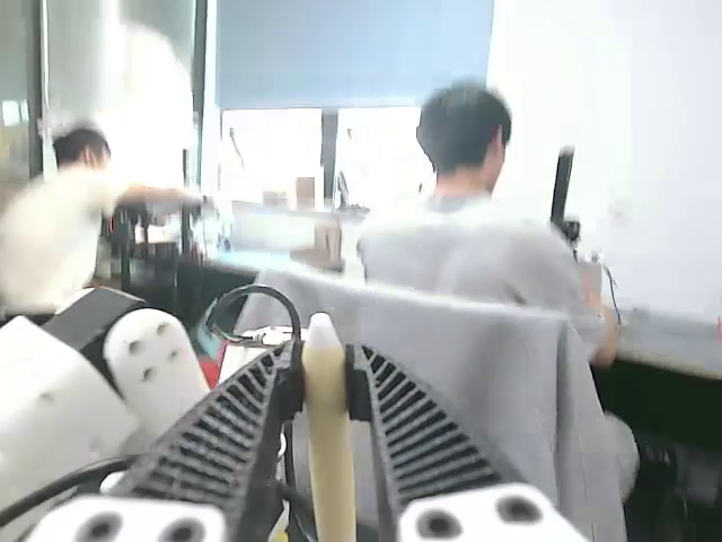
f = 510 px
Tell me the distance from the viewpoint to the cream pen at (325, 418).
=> About 0.13 meters
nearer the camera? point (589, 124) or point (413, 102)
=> Point (589, 124)
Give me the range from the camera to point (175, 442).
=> About 0.09 meters
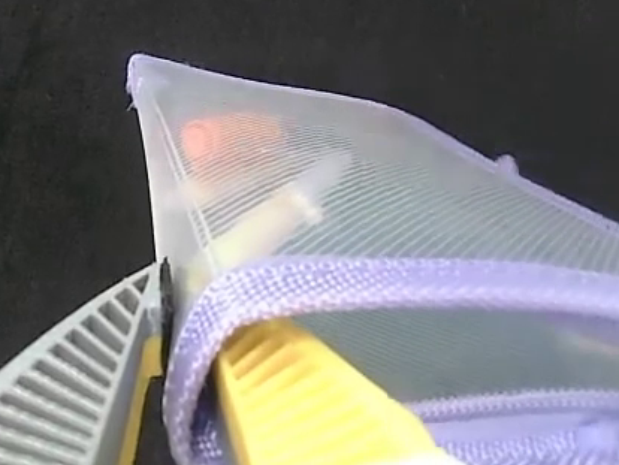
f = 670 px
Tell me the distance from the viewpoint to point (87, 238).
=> About 0.25 meters
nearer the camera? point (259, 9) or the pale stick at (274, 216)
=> The pale stick at (274, 216)
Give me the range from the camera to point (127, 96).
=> About 0.26 meters
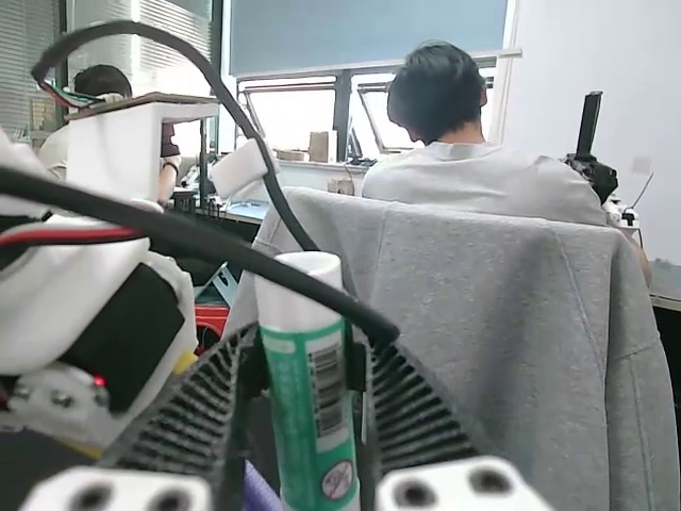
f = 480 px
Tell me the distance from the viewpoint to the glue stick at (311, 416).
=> About 0.12 meters
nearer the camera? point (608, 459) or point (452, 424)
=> Point (452, 424)
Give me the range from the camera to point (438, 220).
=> About 0.58 meters
